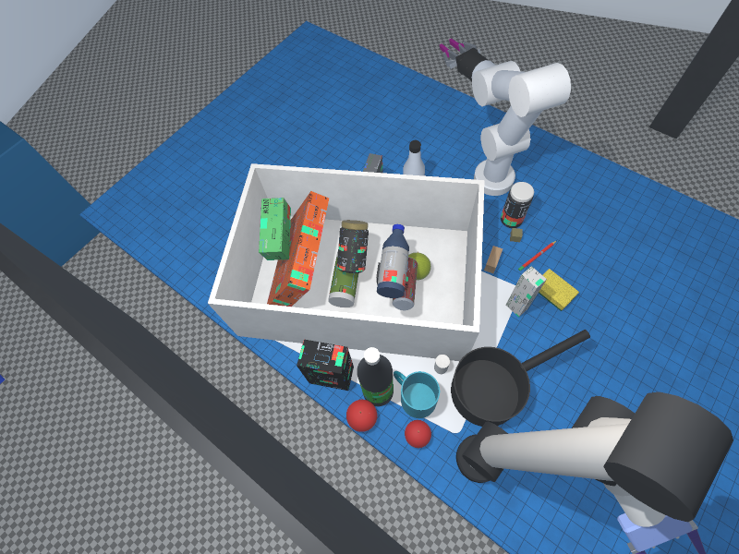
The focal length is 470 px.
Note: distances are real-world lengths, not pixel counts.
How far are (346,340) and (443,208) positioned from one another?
1.449ft

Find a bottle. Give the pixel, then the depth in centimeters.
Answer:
[393, 264], 108.6 centimeters

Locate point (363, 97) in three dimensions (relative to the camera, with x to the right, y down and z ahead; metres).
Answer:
(-0.021, -0.622, 1.612)

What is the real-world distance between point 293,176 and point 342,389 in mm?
562

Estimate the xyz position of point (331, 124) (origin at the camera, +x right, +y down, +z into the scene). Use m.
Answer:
(-0.129, -0.514, 1.565)

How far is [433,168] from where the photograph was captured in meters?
1.457

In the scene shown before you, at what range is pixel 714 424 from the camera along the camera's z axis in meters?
0.412

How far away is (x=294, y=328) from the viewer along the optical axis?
1.118 meters

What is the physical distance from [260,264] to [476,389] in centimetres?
67.6

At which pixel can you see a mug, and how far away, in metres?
(418, 393), 1.141 metres

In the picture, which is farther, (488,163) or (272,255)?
(488,163)

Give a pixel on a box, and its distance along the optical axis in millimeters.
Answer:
(274, 229), 1112 millimeters

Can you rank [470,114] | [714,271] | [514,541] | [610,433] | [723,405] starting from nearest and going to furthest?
[610,433]
[514,541]
[723,405]
[714,271]
[470,114]

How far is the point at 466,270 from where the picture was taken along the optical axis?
4.075 ft

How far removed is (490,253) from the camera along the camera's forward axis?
4.172 feet

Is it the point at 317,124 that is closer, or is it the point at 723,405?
the point at 723,405

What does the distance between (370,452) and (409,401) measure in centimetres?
64.6

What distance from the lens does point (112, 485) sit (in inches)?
66.18

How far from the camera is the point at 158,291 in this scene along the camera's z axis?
2.025 meters

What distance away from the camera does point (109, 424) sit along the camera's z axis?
1.780 m
